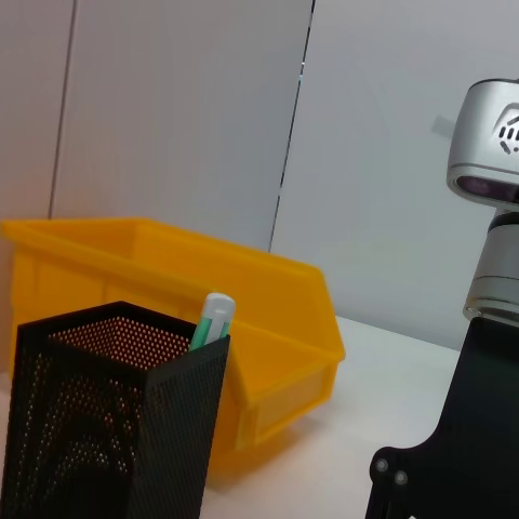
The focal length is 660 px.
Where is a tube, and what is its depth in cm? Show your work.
Position in the image: (213, 320)
Opposite edges: (208, 342), (224, 294)
Span in the image = sqrt((224 - 208)**2 + (342 - 294)**2) = 51 px
Actual span ~ 2.6 cm
Depth = focal length * actual span / span in the image = 660 * 2.6 / 51 = 33.6 cm
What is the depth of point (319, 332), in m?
0.508
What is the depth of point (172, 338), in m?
0.355
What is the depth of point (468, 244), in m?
0.813
